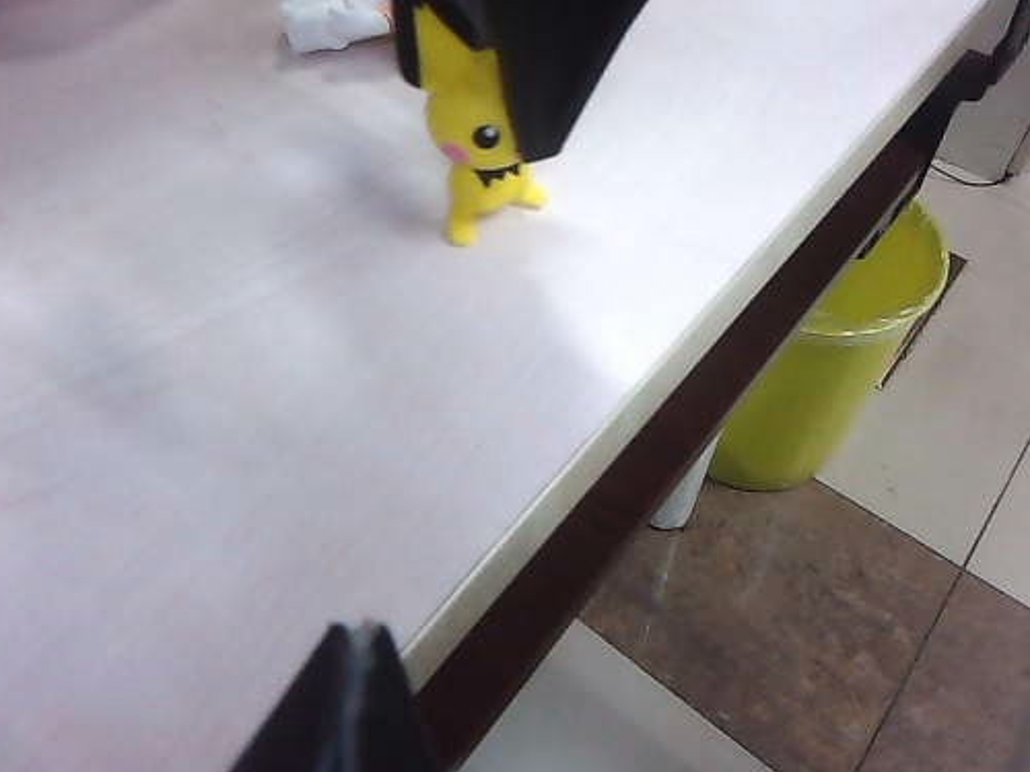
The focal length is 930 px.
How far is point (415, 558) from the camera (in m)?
0.19
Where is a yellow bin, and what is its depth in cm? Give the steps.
Location: (796, 414)
Edge pixels: (740, 487), (938, 229)
Size in pixels = sqrt((938 - 740)^2 + (487 - 229)^2) = 325 px
Actual size ≈ 33.0 cm
Distance from the camera = focal length * actual size / size in pixels = 930 * 33.0 / 325 = 94.4 cm
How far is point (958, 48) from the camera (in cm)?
32.6
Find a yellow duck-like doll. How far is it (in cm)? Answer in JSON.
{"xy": [470, 130], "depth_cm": 22.8}
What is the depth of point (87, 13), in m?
0.33
